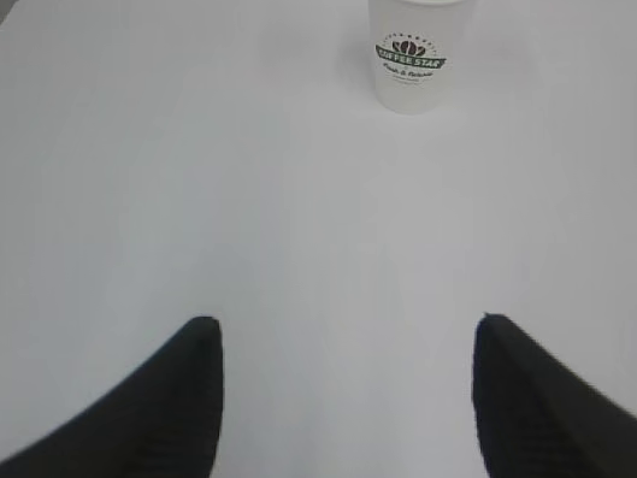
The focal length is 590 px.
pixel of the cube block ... No cube block in this image.
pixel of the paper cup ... x=424, y=25
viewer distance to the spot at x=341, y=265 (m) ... 0.409
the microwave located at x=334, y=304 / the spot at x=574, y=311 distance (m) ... Not found.
